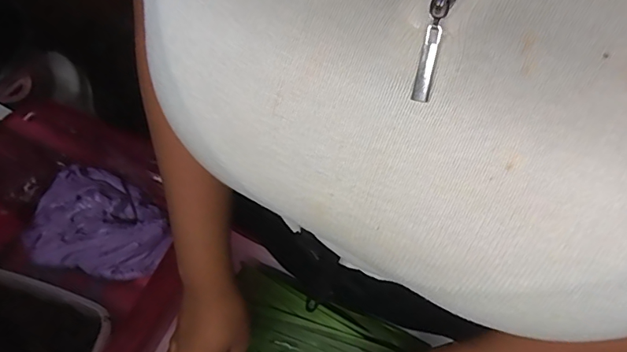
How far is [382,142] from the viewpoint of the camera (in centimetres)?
17.2

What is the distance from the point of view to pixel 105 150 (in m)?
0.560

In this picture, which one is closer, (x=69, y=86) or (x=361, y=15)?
(x=361, y=15)

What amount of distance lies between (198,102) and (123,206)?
424 millimetres

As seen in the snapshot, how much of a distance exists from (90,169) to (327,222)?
500mm

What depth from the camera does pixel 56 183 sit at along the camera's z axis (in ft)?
1.933

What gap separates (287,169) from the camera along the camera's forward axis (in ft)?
0.647

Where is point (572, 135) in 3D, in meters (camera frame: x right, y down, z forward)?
(0.081, -0.013, 0.145)

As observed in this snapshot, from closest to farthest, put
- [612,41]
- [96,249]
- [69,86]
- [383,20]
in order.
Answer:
[612,41] < [383,20] < [96,249] < [69,86]

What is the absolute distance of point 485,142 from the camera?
0.511 ft

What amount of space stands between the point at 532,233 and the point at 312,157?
0.086 m

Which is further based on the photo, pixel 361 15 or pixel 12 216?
pixel 12 216

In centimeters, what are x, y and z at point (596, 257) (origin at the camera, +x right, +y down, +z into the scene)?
(9.7, 2.8, 15.9)

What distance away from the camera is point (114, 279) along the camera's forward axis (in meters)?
0.561

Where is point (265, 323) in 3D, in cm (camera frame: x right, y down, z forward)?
(-5.5, 16.6, 51.6)

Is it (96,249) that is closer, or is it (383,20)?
(383,20)

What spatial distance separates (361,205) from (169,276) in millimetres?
310

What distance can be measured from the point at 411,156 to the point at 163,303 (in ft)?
1.139

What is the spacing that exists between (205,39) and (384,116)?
0.083 m

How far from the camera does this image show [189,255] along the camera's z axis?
0.395 metres

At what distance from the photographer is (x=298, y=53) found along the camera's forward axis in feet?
0.567

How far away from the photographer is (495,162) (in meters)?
0.155

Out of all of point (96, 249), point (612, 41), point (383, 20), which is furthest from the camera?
point (96, 249)
